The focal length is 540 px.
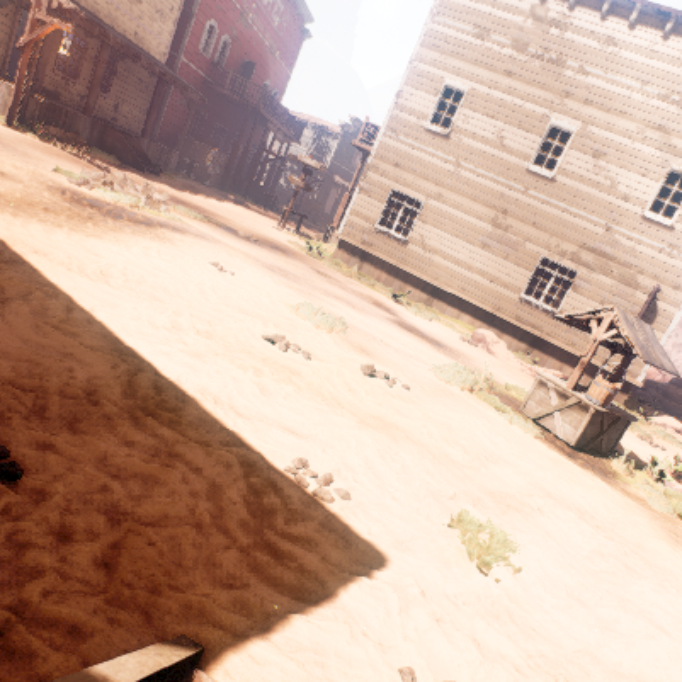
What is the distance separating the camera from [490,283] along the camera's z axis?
1875cm

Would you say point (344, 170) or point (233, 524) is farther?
point (344, 170)

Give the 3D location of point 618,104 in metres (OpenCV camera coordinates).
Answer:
(8.73, -7.35, 16.94)

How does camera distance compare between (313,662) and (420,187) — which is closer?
(313,662)

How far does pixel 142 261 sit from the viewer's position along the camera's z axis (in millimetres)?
8143

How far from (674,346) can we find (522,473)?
56085 mm

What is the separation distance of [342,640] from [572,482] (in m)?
4.93

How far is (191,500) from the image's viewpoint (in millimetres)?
3122

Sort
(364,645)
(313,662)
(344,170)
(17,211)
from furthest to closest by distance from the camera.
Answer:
(344,170), (17,211), (364,645), (313,662)

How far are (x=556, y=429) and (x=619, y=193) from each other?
11.4 metres

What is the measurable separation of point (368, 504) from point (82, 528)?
193 cm

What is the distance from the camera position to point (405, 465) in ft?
15.9

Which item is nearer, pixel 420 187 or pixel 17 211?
pixel 17 211

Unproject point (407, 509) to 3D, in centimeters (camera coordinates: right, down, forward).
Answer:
(52, 130, 406)

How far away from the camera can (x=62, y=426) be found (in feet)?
11.1

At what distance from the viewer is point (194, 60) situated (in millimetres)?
29393

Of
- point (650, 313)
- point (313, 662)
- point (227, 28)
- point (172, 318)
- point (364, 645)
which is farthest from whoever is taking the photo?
point (227, 28)

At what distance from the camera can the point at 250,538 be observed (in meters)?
2.99

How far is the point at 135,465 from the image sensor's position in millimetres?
3261

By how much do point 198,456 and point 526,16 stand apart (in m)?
19.8

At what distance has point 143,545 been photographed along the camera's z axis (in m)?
2.63

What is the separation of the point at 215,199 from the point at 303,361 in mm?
19253

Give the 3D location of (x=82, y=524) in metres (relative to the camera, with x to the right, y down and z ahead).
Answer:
(-1.20, 0.87, 2.61)
